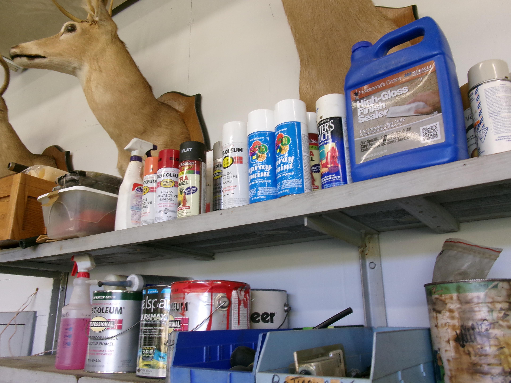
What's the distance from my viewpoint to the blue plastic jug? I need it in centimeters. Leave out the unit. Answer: 94.6
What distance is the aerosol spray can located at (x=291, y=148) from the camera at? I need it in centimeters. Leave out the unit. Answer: 105.7
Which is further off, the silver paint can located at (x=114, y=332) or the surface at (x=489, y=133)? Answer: silver paint can located at (x=114, y=332)
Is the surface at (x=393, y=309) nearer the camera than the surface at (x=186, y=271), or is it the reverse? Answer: surface at (x=393, y=309)
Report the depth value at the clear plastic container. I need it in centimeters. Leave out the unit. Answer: 134.8
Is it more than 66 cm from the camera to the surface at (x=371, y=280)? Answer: Yep
